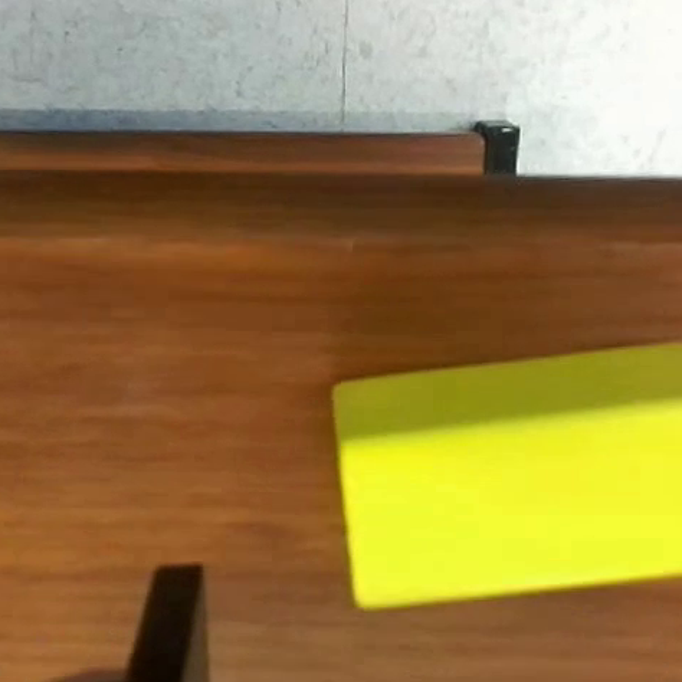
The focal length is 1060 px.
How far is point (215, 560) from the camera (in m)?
0.193
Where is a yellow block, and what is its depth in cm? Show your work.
Location: (550, 468)
Endpoints: (538, 358), (565, 588)
Size in pixels = sqrt((565 - 538)^2 + (588 - 358)^2) = 232 px
True size: about 3.7 cm
Depth = focal length * true size / size in pixels = 1060 * 3.7 / 232 = 16.9 cm
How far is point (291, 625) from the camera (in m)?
0.198
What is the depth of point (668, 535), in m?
0.160
